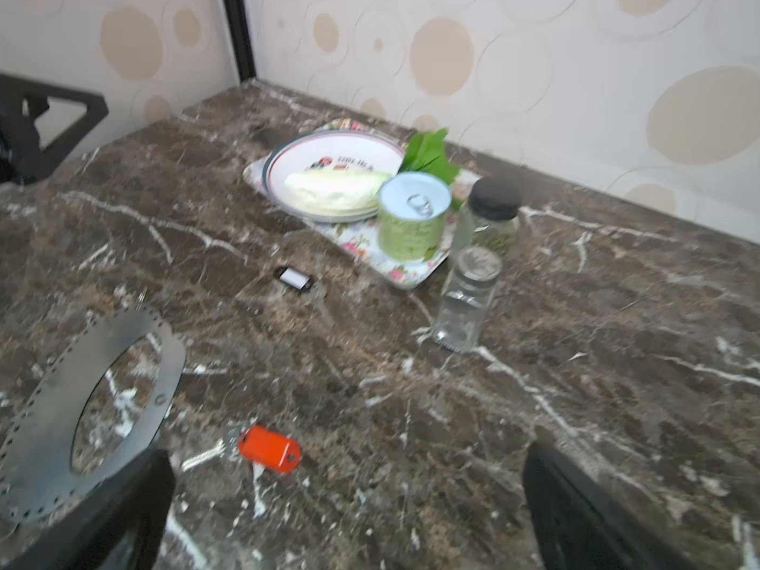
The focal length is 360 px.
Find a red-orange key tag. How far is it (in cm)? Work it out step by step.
Pixel: (265, 448)
Opposite edges: (239, 437), (299, 461)
Span in pixels = sqrt((299 - 239)**2 + (461 - 437)**2) = 65 px
Real span ~ 4.9 cm
Distance from the camera = focal length * real span / span in pixels = 360 * 4.9 / 65 = 27.1 cm
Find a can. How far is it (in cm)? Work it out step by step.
Pixel: (416, 200)
Opposite edges: (413, 260), (415, 171)
Span in pixels = sqrt((415 - 413)**2 + (260 - 171)**2) = 89 px
Real span ~ 9.1 cm
Distance from the camera = focal length * real span / span in pixels = 360 * 9.1 / 89 = 36.8 cm
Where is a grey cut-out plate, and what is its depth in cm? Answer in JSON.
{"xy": [33, 475], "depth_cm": 26.3}
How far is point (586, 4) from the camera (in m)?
0.424
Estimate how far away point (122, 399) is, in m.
0.301
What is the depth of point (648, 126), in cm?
45.1
